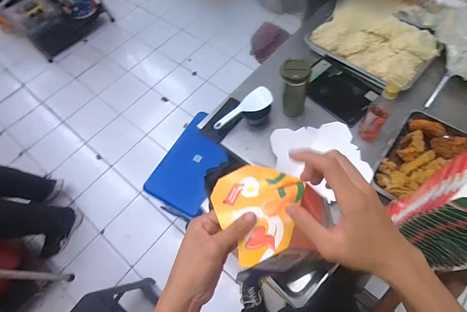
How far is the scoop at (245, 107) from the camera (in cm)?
78.6
